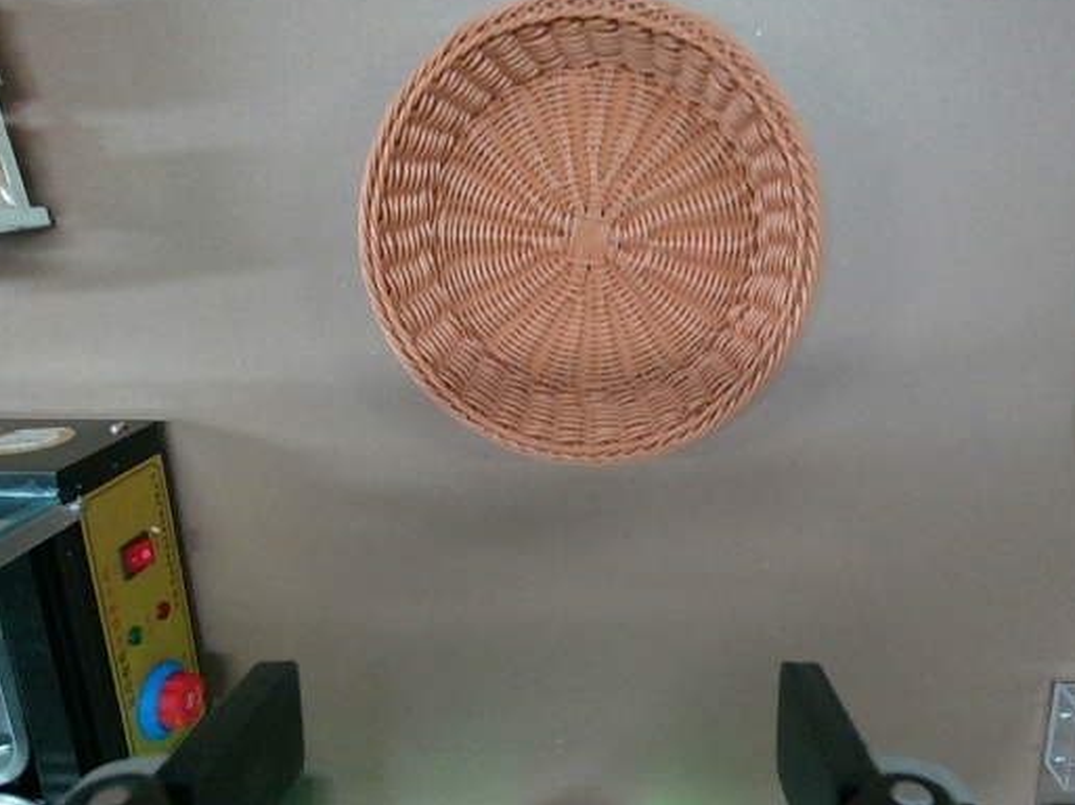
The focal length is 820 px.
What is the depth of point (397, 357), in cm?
59.9
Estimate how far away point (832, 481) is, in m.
0.607
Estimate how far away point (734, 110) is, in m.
0.508
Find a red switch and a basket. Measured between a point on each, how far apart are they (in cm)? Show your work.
Red switch: at (137, 552), depth: about 58.2 cm
Basket: at (589, 210), depth: about 54.9 cm
Gap in the image plane: about 40.4 cm
Depth gap = 58.2 - 54.9 = 3.3 cm
Distance = sqrt(gap in the image plane^2 + depth gap^2) = sqrt(40.4^2 + 3.3^2) = 40.5 cm
